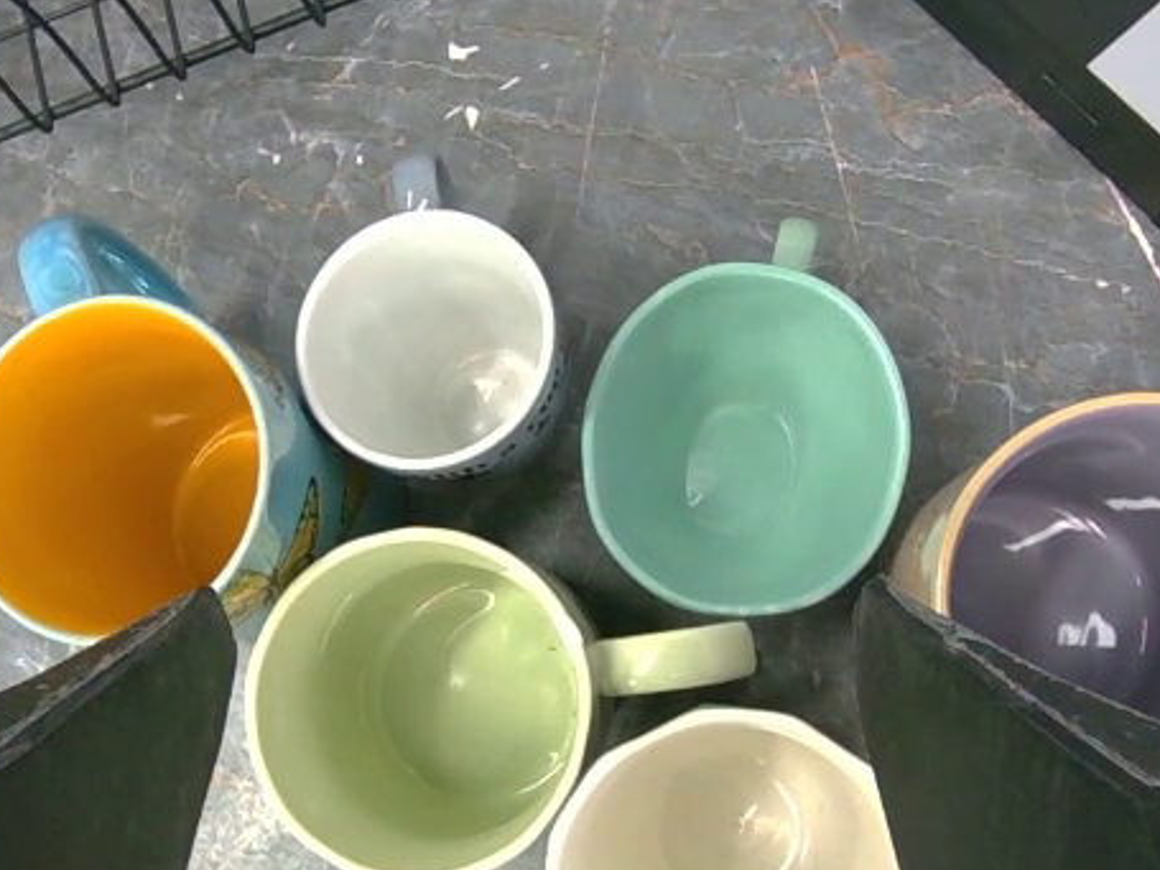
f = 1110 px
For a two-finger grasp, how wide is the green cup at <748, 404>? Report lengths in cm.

Width-wise, the green cup at <748, 404> comes in at 9 centimeters.

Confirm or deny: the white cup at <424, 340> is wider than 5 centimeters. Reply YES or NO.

YES

